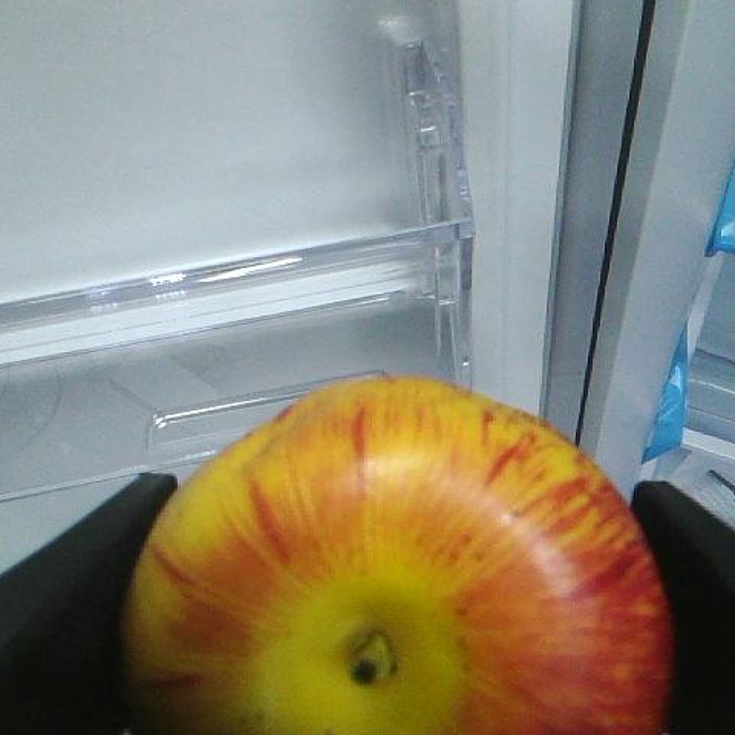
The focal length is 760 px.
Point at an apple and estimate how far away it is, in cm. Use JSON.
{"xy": [401, 559], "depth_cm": 8.5}
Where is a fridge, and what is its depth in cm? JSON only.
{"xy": [204, 213], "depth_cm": 26.1}
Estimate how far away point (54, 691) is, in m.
0.072
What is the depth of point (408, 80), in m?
0.237
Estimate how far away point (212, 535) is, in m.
0.094
